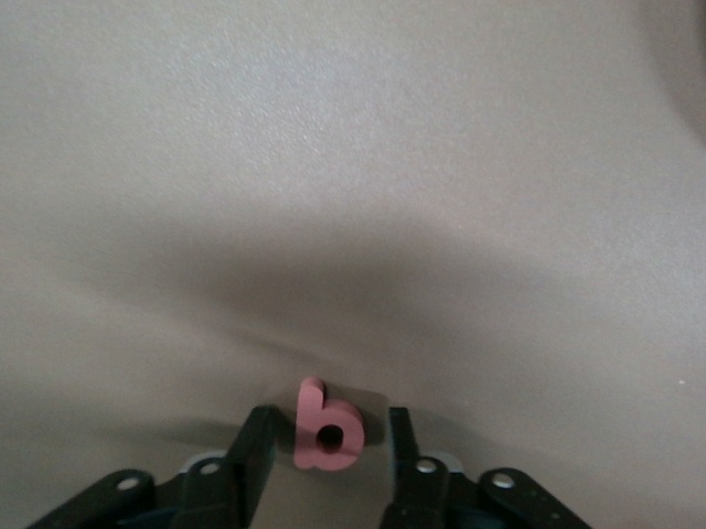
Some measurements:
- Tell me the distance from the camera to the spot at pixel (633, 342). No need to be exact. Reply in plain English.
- 16 cm or so.
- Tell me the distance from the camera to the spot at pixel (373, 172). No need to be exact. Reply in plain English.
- 14 cm or so.
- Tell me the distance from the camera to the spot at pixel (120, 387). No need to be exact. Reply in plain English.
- 15 cm or so.
